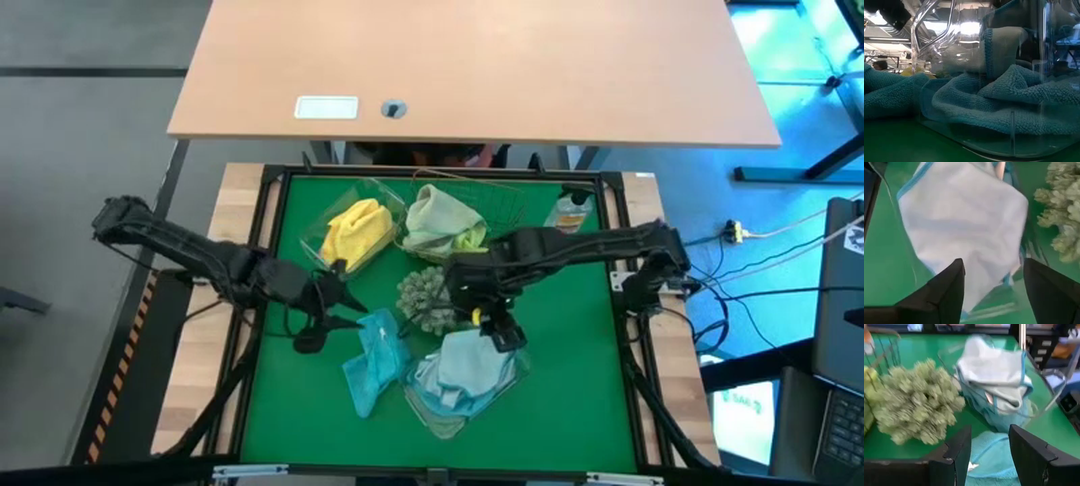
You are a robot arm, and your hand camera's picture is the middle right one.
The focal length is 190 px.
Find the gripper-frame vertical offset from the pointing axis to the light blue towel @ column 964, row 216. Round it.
1 centimeter up

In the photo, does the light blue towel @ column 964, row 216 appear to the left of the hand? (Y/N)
Y

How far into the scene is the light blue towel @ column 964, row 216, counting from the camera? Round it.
about 20 centimeters

